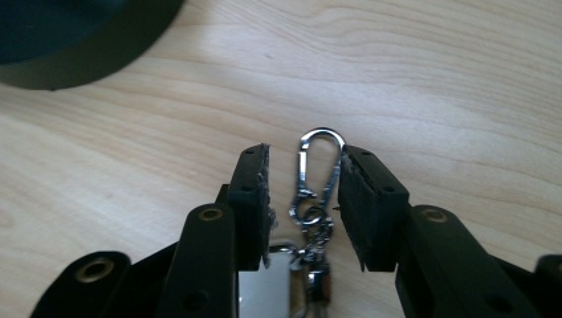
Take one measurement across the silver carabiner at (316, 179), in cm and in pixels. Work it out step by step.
Physical size: about 4.6 cm
Edge pixels: (309, 225), (324, 127)
Size in the image = sqrt((324 - 309)^2 + (225 - 127)^2) = 99 px
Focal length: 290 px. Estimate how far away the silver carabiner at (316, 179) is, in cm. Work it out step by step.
Distance from the camera = focal length * physical size / size in the image = 290 * 4.6 / 99 = 13.5 cm
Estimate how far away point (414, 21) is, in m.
0.140
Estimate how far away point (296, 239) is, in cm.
13.3
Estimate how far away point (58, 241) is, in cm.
13.7
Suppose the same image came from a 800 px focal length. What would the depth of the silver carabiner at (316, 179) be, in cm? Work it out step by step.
Distance from the camera = focal length * physical size / size in the image = 800 * 4.6 / 99 = 37.2 cm
